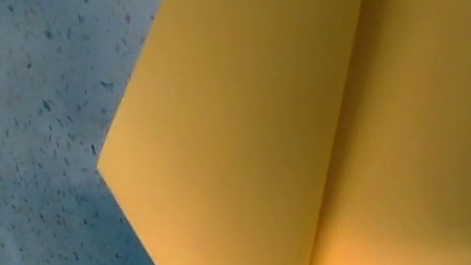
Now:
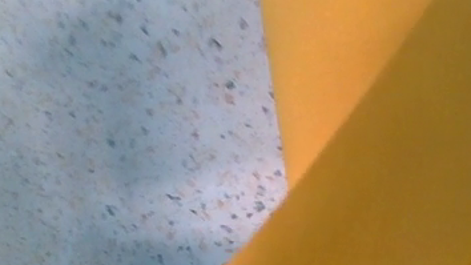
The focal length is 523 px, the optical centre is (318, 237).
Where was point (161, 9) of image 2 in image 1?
out of view
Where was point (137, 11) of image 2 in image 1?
out of view
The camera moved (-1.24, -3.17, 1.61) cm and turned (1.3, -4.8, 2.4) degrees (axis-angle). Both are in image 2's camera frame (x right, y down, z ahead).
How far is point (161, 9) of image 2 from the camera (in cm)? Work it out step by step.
Same point in image 1: out of view, so can't triangulate
Depth by eye ≈ 13.9 cm
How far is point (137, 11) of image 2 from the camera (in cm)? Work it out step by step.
Same point in image 1: out of view, so can't triangulate
Depth by eye ≈ 14.6 cm
